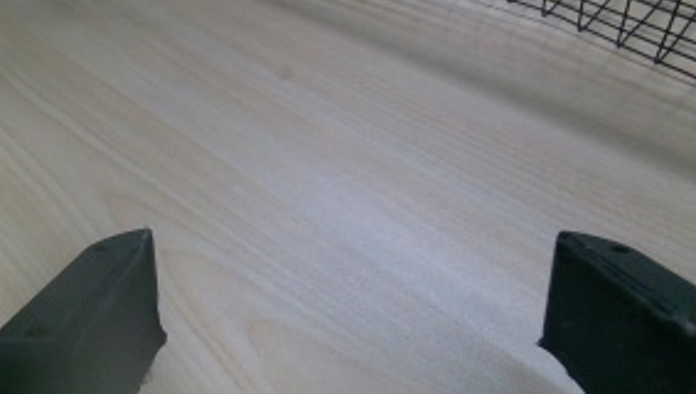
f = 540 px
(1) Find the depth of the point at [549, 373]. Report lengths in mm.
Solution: ~134 mm.
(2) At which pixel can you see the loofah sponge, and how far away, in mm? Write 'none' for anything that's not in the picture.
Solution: none
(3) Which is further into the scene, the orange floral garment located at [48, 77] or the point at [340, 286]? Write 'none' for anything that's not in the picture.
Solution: none
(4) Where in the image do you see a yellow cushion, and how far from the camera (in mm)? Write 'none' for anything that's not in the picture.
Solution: none
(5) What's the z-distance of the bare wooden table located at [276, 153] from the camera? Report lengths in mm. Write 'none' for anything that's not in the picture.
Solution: ~189 mm.
